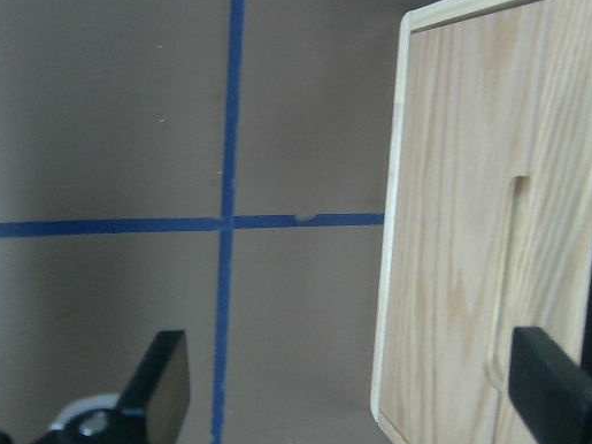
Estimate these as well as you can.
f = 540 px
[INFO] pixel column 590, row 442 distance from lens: 10.3 cm
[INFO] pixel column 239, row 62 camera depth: 38.2 cm
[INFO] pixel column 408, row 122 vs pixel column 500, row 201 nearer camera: pixel column 500, row 201
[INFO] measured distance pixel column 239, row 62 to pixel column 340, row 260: 17.2 cm
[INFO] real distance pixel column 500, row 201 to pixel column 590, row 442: 21.4 cm
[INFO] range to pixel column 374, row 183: 43.2 cm
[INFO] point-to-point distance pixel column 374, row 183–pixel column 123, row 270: 20.2 cm
